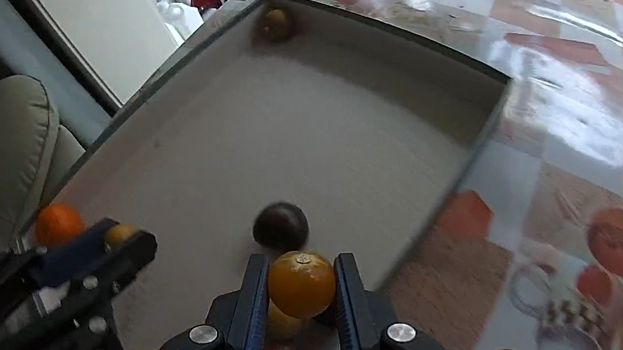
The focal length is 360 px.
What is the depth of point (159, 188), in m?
0.234
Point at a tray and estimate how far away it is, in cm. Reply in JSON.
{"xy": [361, 121], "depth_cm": 22.5}
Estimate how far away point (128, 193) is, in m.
0.239
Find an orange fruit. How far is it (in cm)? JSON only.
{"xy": [302, 284], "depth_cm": 10.4}
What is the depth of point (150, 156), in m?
0.252
